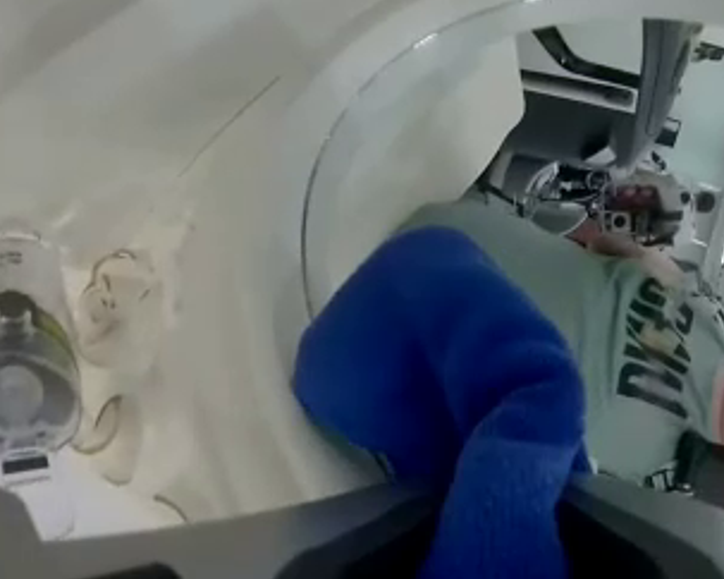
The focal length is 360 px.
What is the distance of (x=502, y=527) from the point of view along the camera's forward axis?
0.066 m

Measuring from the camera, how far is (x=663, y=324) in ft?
1.366

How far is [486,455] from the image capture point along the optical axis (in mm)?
80

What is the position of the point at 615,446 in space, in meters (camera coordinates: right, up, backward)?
(0.331, -0.225, -0.387)

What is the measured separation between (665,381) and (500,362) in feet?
1.654

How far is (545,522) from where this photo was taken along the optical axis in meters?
0.065

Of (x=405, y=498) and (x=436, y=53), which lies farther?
(x=436, y=53)

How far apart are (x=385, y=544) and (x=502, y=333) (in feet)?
0.203

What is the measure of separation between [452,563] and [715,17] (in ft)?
1.400

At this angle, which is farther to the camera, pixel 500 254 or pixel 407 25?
pixel 500 254

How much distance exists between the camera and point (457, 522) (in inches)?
2.83

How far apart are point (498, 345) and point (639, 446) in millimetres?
486

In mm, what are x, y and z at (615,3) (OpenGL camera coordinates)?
(201, 268, -220)

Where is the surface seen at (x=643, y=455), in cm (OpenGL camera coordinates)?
(37.9, -24.7, -37.5)

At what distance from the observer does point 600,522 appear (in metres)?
0.057

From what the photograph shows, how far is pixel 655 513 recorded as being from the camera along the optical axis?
54mm

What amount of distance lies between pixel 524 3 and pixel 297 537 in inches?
15.14

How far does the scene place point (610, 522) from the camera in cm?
5.6

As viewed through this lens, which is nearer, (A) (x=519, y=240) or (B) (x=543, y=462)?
(B) (x=543, y=462)

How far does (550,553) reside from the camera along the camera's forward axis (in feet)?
0.198

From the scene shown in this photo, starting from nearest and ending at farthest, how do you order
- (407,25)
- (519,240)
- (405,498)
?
(405,498)
(407,25)
(519,240)

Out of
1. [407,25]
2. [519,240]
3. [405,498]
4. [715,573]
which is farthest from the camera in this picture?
[519,240]
